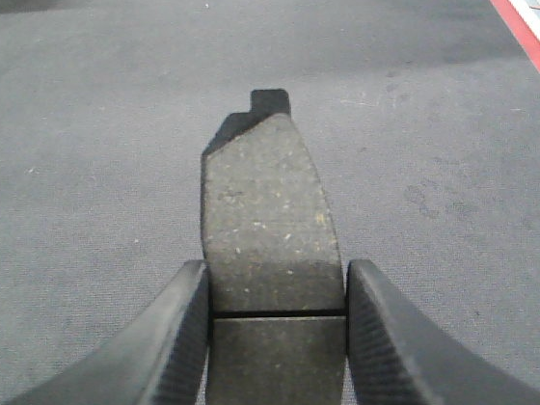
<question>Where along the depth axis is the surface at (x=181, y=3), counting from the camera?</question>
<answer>It's roughly 0.812 metres from the lens.</answer>
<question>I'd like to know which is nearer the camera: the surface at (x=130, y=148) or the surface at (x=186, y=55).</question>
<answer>Looks like the surface at (x=130, y=148).</answer>
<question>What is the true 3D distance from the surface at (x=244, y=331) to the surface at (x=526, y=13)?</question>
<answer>0.765 metres or so.</answer>
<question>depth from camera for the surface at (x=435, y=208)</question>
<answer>Depth: 0.450 metres.</answer>
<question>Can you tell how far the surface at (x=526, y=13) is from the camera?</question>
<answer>0.698 metres from the camera.</answer>
